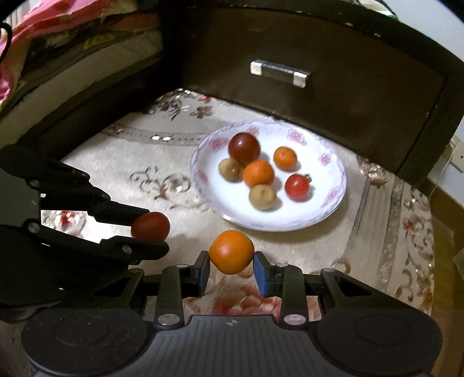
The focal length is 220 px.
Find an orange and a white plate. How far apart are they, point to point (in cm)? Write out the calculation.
Orange: pixel (231, 250), depth ≈ 13.3 cm
White plate: pixel (315, 214), depth ≈ 20.6 cm
Offset in the image plane ≈ 8.6 cm
Depth offset = 20.6 - 13.3 = 7.3 cm
Total distance = √(offset in the image plane² + depth offset²) = √(8.6² + 7.3²) = 11.3 cm
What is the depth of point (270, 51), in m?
0.26
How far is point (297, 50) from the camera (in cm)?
23.9
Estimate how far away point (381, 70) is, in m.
0.19
